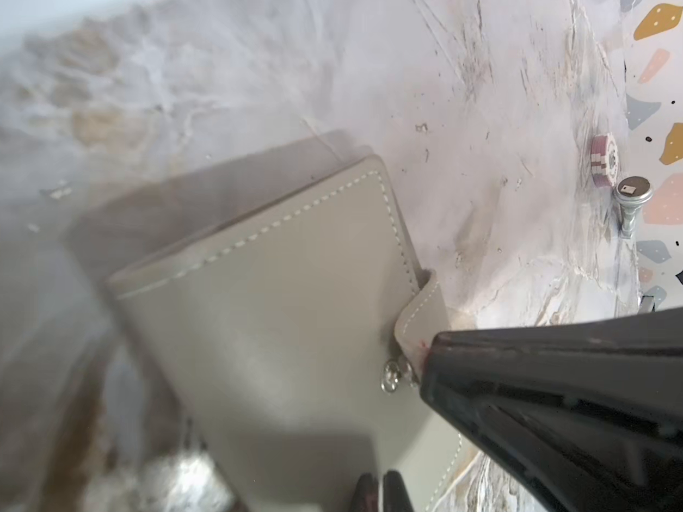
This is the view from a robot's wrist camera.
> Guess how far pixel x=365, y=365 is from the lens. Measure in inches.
3.9 in
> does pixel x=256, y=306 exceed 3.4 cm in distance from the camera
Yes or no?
yes
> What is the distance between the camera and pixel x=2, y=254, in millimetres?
69 mm
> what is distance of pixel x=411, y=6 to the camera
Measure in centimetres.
13.9 cm
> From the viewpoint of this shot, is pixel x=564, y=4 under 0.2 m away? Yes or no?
no
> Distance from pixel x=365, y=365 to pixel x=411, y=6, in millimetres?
122 mm
